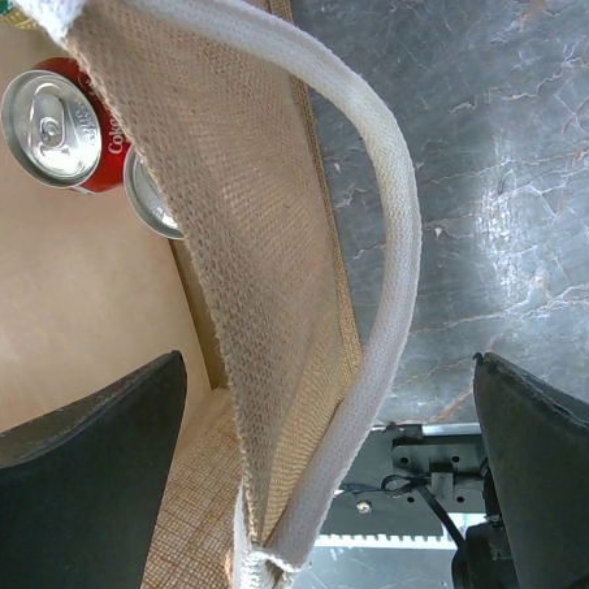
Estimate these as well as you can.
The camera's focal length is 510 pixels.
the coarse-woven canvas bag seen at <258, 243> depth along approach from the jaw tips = 22 mm
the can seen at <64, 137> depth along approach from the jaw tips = 135 mm
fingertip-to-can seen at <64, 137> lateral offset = 125 mm left
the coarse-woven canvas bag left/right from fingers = 19 mm left
